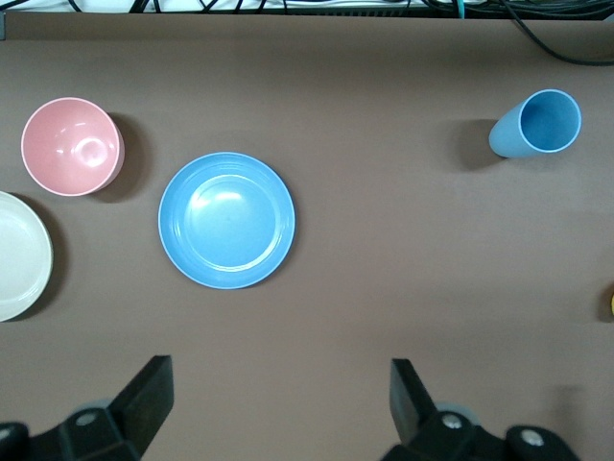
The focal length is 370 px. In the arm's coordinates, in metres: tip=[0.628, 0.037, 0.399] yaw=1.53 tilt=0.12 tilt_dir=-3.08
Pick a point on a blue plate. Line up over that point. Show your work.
Blue plate: at (226, 210)
Going straight down, the gripper lands at: (303, 271)
Offset right in the image ≈ -0.114 m
Offset up in the image ≈ 0.093 m
Image right, in the arm's axes = (cos(yaw), sin(yaw)) = (cos(1.53), sin(1.53)) = (0.041, 0.999)
Image up, in the arm's axes = (-sin(yaw), cos(yaw)) = (-0.999, 0.041)
Move = offset right * image right + offset up * image up = -0.114 * (0.041, 0.999) + 0.093 * (-0.999, 0.041) = (-0.098, -0.110) m
Goal = tip + move = (0.628, 0.037) + (-0.098, -0.110) = (0.530, -0.073) m
Length of the move = sqrt((-0.098)^2 + (-0.110)^2) = 0.147 m
Lined up to begin with (within 0.02 m)? 0.147 >= 0.02, so no
